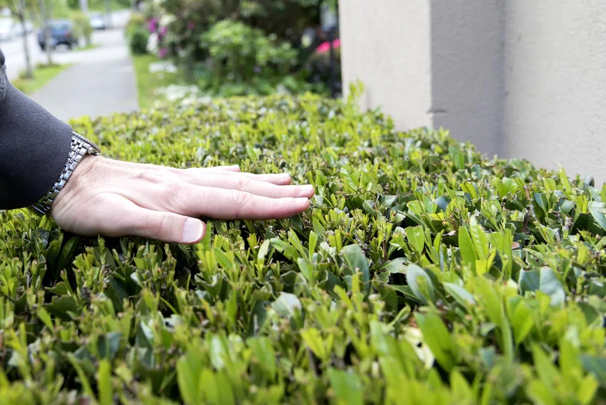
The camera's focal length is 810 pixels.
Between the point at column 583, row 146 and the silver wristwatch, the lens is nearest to the silver wristwatch.
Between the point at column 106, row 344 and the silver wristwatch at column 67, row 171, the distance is 18.6 cm.
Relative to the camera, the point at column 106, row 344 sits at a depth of 41.5 cm.
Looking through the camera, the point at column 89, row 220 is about 52.8 cm away.
